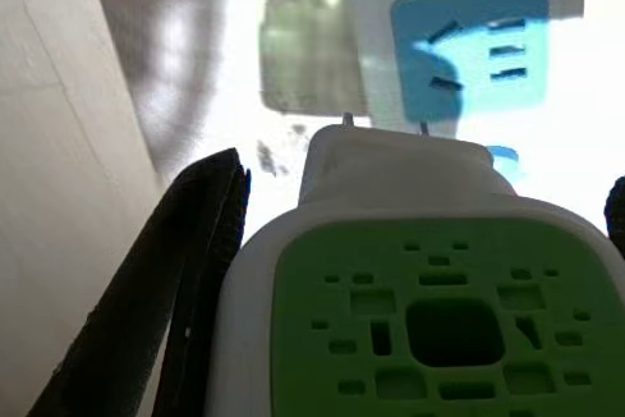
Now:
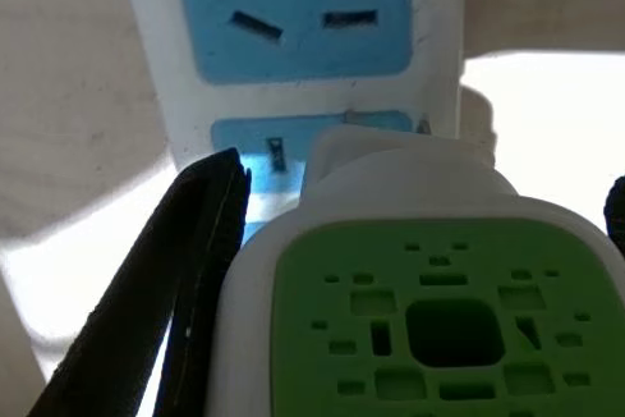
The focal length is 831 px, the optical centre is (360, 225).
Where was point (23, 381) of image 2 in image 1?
hidden
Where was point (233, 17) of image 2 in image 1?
out of view
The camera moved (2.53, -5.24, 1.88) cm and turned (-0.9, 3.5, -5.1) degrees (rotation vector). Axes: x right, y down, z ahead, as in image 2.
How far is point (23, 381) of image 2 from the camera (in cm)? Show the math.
In image 1: hidden, so can't triangulate
Estimated depth ~ 169.3 cm
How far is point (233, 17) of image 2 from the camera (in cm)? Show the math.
In image 1: out of view, so can't triangulate
Estimated depth ~ 13.1 cm
